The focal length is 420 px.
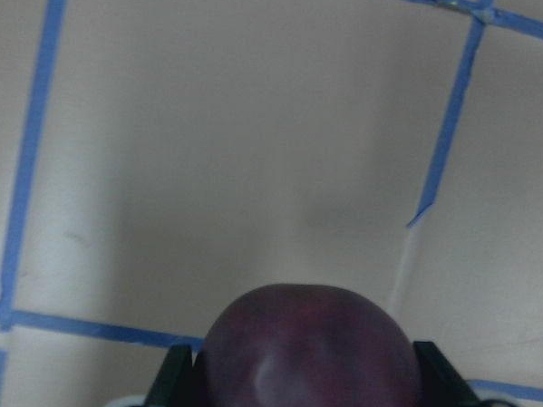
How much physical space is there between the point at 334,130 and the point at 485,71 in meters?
0.104

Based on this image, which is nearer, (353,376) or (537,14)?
(353,376)

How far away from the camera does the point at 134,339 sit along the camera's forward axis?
264 mm

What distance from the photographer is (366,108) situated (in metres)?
0.262

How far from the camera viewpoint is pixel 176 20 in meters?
0.242

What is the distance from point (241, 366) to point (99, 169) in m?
0.162

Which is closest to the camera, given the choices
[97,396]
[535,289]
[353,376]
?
[353,376]

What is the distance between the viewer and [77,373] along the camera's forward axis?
0.859ft

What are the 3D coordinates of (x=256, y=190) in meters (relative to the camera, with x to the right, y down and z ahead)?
(-0.009, -0.008, 0.260)

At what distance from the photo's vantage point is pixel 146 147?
24.9 cm

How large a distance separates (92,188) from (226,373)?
0.158m

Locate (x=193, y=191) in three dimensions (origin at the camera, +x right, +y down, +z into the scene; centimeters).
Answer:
(-4.8, -0.7, 25.6)

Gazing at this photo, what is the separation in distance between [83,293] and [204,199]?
94 millimetres

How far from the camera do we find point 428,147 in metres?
0.270

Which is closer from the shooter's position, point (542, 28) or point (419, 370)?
point (419, 370)

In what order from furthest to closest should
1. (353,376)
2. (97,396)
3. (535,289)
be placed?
(535,289) > (97,396) > (353,376)

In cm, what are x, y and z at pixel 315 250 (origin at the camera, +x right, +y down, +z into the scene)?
(2.8, 3.0, 27.0)

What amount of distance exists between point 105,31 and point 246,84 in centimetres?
8.5

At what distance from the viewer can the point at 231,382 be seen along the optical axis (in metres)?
0.134

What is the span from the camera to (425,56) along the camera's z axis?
0.261m

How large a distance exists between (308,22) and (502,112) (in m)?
0.138

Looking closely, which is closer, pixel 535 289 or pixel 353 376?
pixel 353 376

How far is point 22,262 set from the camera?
25.0cm
